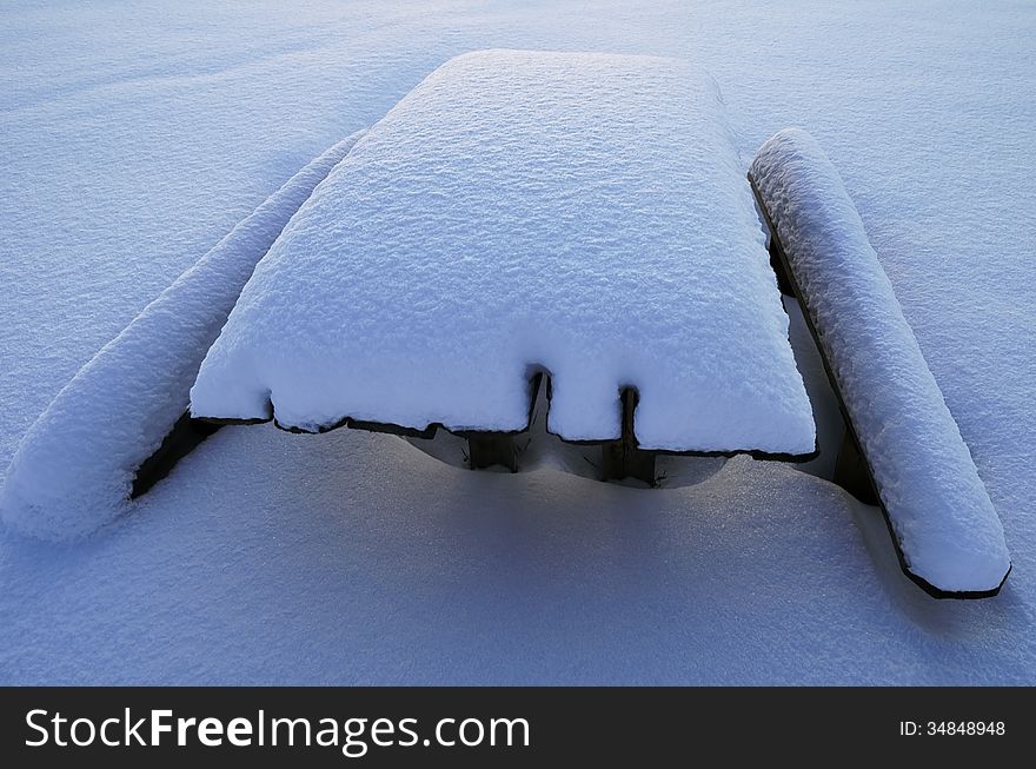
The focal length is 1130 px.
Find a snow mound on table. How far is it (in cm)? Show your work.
Pixel: (526, 267)
Edge pixels: (244, 296), (762, 249)
Size in pixels = sqrt((762 - 244)^2 + (296 - 249)^2) = 520 px
Physical size ≈ 86.1 cm
Distance = focal length * physical size / size in pixels = 1130 * 86.1 / 520 = 187.1 cm
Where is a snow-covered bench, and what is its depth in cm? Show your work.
Pixel: (877, 379)
Edge pixels: (775, 136), (973, 595)
Size in pixels = sqrt((973 - 775)^2 + (595 - 136)^2) = 500 px
Physical size ≈ 90.6 cm
Distance = focal length * physical size / size in pixels = 1130 * 90.6 / 500 = 204.8 cm
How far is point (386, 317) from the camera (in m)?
1.827
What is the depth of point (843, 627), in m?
1.884
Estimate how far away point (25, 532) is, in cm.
204.9
